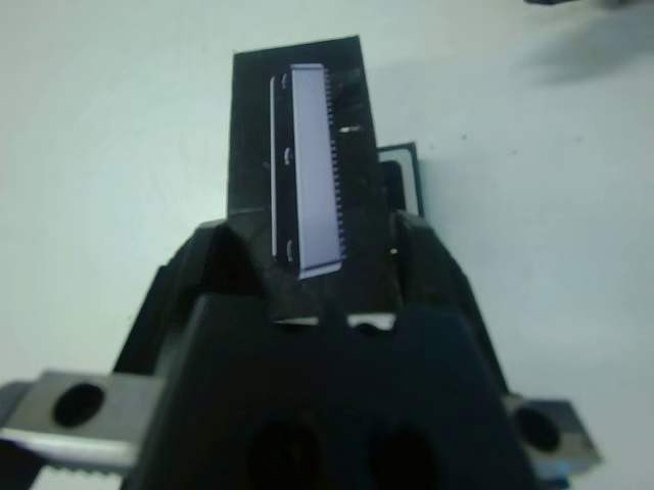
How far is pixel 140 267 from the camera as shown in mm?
267

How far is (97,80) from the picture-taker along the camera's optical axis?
317 mm

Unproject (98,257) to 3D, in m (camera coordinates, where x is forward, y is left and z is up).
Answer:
(0.282, 0.200, -0.010)

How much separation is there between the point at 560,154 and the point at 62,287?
0.421 meters

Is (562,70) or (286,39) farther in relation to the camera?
(286,39)

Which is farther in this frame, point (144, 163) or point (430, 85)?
point (144, 163)

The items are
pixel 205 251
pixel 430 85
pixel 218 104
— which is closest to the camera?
pixel 205 251

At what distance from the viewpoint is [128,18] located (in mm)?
318

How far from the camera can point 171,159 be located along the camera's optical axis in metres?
0.275

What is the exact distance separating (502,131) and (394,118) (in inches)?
2.81

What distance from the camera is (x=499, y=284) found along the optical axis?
18.9 centimetres

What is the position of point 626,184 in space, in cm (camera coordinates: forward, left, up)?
(17.5, -18.9, 3.8)

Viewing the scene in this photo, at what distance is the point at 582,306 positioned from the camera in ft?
0.576

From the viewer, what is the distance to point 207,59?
0.920 ft

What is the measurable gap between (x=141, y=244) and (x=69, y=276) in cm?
8.7

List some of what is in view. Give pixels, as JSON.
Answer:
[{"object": "lid", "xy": [308, 123]}]

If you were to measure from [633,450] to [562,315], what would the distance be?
83mm

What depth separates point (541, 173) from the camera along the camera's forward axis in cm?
19.1
